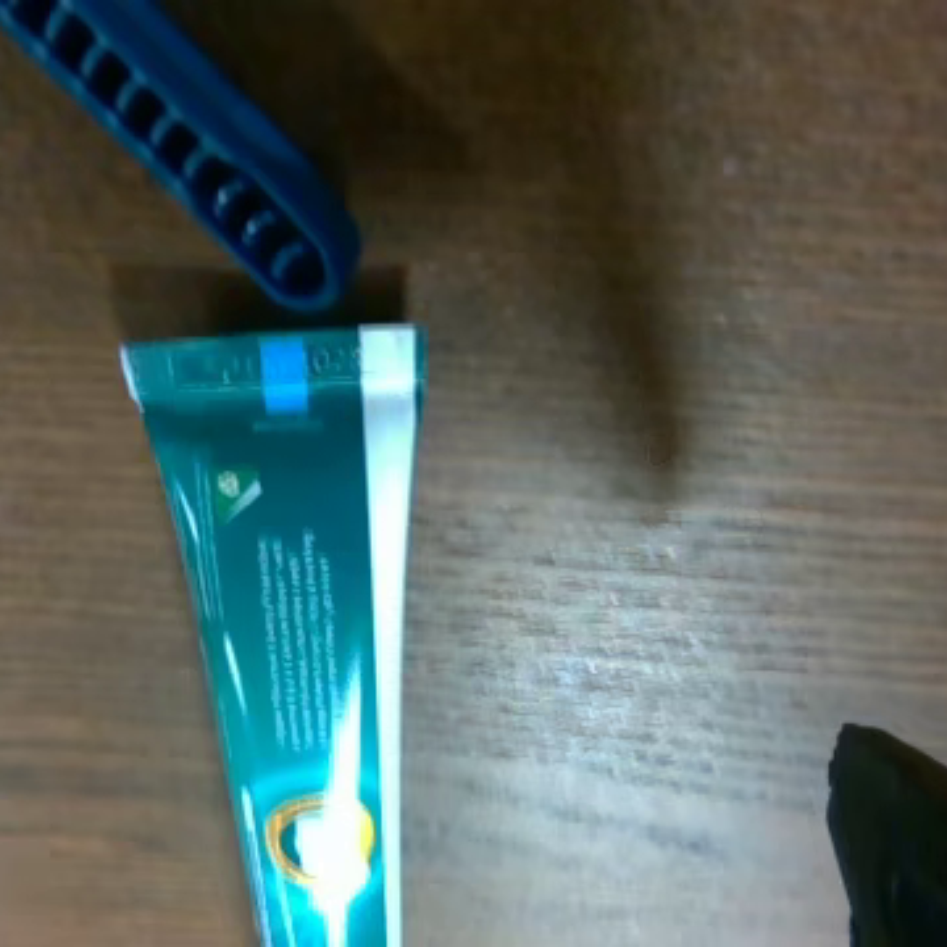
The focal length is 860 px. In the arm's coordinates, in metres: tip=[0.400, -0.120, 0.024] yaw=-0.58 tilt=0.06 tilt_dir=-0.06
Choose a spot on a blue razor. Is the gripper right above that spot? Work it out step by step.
Blue razor: at (109, 43)
Going straight down, the gripper lands at: (371, 691)
Error right in the picture: about -0.025 m
Error up in the picture: about 0.075 m
Picture right, in the arm's axes = (cos(yaw), sin(yaw)) = (cos(-0.58), sin(-0.58)) = (0.836, -0.548)
Picture up, in the arm's axes = (-sin(yaw), cos(yaw)) = (0.548, 0.836)
Move = error right * picture right + error up * picture up = -0.025 * (0.836, -0.548) + 0.075 * (0.548, 0.836) = (0.020, 0.076) m
New position = tip + move = (0.400, -0.120) + (0.020, 0.076) = (0.420, -0.044) m
Distance to move = sqrt(0.020^2 + 0.076^2) = 0.079 m
Lined up (within 0.02 m)? 0.079 >= 0.02, so no
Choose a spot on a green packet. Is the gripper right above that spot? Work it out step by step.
Green packet: at (277, 411)
Going straight down, the gripper lands at: (371, 691)
Error right in the picture: about -0.011 m
Error up in the picture: about 0.036 m
Picture right, in the arm's axes = (cos(yaw), sin(yaw)) = (cos(-0.58), sin(-0.58)) = (0.836, -0.548)
Picture up, in the arm's axes = (-sin(yaw), cos(yaw)) = (0.548, 0.836)
Move = error right * picture right + error up * picture up = -0.011 * (0.836, -0.548) + 0.036 * (0.548, 0.836) = (0.011, 0.036) m
New position = tip + move = (0.400, -0.120) + (0.011, 0.036) = (0.411, -0.084) m
Distance to move = sqrt(0.011^2 + 0.036^2) = 0.038 m
Lined up (within 0.02 m)? 0.038 >= 0.02, so no
